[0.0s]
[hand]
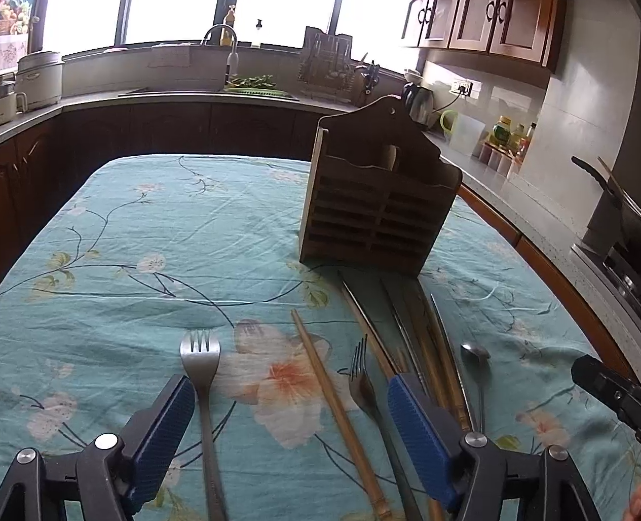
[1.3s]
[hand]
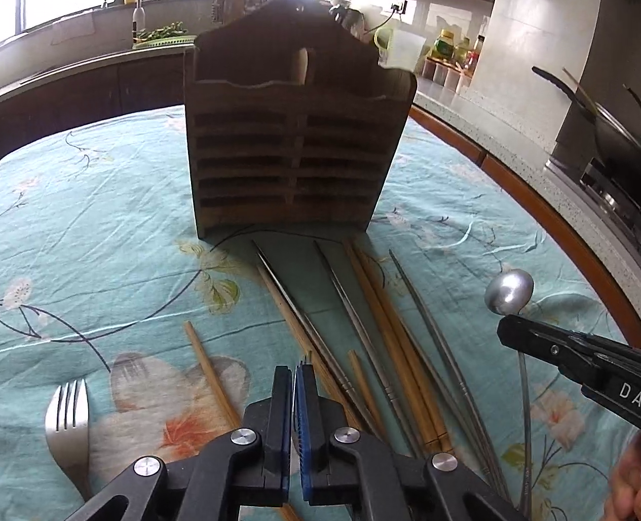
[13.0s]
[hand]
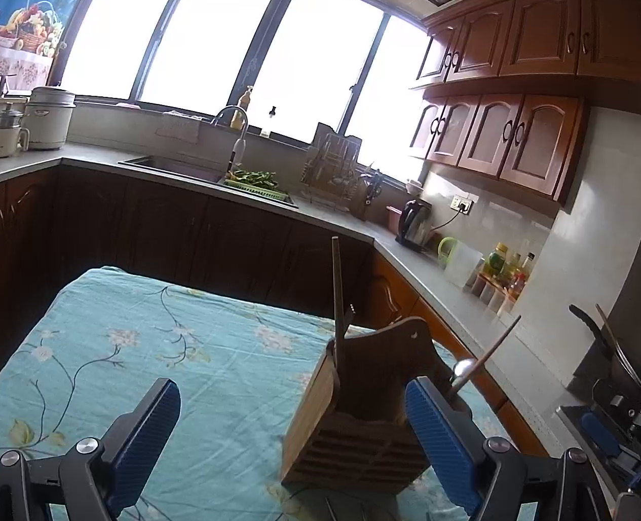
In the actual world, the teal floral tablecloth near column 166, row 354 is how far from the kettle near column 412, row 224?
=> roughly 140.4 cm
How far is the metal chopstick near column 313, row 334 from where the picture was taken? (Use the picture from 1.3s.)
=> roughly 19.3 cm
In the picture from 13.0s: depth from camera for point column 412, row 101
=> roughly 189.7 cm
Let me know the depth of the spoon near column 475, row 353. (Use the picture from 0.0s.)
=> roughly 28.6 cm
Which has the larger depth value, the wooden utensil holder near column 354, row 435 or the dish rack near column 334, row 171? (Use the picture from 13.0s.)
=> the dish rack
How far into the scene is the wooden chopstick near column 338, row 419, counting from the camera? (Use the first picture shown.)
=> roughly 20.5 cm
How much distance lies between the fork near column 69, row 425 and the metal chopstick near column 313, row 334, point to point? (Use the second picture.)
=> roughly 15.6 cm
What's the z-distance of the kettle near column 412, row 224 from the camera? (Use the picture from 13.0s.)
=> roughly 154.9 cm
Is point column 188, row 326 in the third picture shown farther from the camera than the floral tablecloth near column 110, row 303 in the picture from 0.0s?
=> yep
